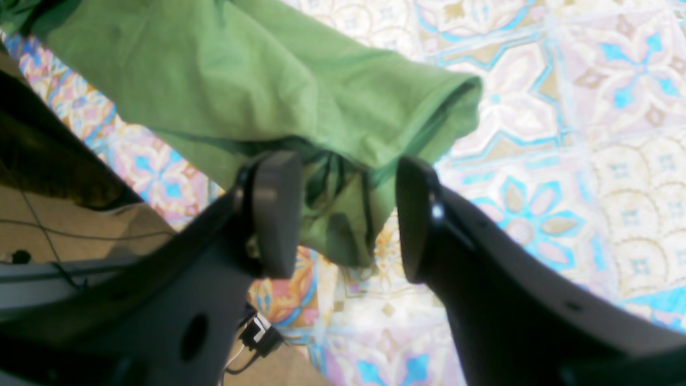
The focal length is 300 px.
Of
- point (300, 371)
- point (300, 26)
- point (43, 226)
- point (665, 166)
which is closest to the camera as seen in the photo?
point (665, 166)

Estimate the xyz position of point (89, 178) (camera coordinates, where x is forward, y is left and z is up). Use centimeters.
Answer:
(105.0, 90.1, 5.2)

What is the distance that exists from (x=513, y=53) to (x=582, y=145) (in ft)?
0.250

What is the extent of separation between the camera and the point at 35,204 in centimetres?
127.6

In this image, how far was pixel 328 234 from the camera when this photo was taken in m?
0.206

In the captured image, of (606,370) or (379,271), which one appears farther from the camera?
(379,271)

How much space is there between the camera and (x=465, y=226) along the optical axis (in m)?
0.076

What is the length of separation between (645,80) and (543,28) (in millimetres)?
71

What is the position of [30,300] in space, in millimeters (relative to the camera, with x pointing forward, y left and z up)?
(210, 225, -77)

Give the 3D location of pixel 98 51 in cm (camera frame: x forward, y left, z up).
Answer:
(27.7, 23.0, 13.3)

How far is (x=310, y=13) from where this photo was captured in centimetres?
24.5

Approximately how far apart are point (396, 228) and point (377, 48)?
0.444 ft

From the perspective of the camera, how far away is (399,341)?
0.198 metres

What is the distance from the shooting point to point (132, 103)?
0.259 meters

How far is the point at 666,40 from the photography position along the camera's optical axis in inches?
7.30

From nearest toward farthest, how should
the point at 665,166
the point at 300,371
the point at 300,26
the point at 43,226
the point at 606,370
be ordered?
the point at 606,370 < the point at 665,166 < the point at 300,26 < the point at 300,371 < the point at 43,226

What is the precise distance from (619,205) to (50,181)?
1365 mm

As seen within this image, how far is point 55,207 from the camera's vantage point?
1253 millimetres

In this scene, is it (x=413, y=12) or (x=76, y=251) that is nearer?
(x=413, y=12)

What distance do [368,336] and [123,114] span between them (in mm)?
282

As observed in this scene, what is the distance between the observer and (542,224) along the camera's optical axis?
19.0 cm

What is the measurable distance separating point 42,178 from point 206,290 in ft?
4.137

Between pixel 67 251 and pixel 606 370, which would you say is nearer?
pixel 606 370
